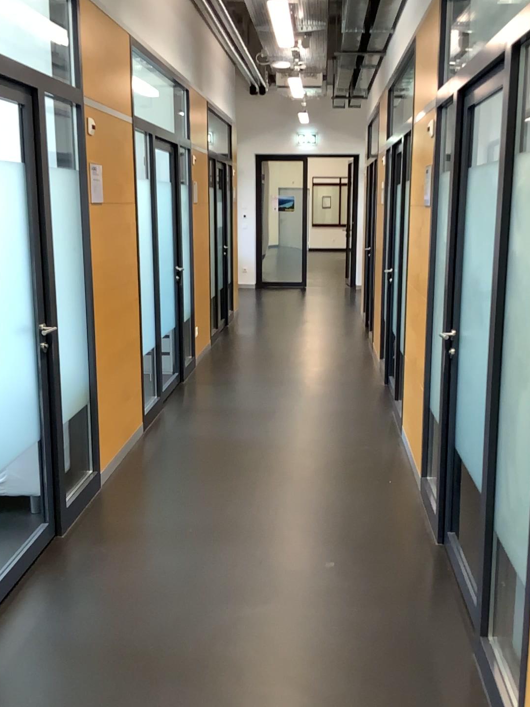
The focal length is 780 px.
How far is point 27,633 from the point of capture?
2.92 m

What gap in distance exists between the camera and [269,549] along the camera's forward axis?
11.8 feet

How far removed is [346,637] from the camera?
9.43 ft

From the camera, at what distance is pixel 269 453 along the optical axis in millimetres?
4959

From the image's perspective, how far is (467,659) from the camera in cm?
269

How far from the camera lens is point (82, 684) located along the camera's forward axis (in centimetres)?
262

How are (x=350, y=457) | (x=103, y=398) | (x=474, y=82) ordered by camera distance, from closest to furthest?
(x=474, y=82) < (x=103, y=398) < (x=350, y=457)

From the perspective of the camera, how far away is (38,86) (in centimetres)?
336

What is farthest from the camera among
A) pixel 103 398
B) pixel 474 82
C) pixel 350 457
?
pixel 350 457

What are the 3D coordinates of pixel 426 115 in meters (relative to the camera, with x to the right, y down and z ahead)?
(0.85, -1.25, 4.04)

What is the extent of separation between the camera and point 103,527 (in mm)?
3877

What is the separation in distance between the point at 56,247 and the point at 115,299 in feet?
1.98

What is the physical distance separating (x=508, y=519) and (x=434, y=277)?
1938 mm

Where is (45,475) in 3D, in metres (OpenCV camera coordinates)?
(-1.01, 0.56, 3.65)

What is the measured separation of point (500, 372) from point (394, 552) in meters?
1.50

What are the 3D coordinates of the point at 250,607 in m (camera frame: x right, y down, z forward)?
(-0.05, 1.00, 3.09)

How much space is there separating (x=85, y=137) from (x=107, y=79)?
52 cm

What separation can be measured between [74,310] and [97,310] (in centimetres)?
14

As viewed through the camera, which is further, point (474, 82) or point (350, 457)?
point (350, 457)

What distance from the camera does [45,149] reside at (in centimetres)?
351

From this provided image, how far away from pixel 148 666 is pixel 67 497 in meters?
1.54
